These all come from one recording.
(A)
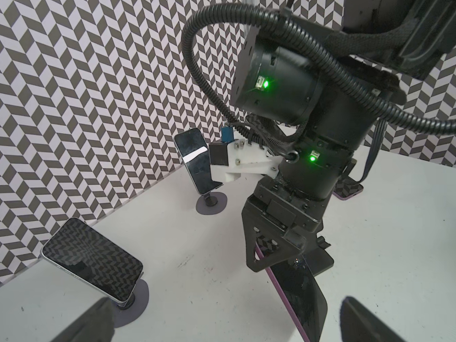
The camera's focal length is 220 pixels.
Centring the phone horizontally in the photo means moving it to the right.
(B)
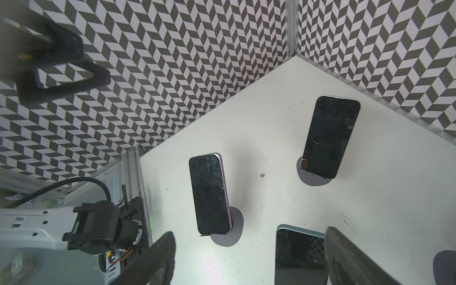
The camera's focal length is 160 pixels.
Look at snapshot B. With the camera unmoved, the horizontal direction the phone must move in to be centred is left.
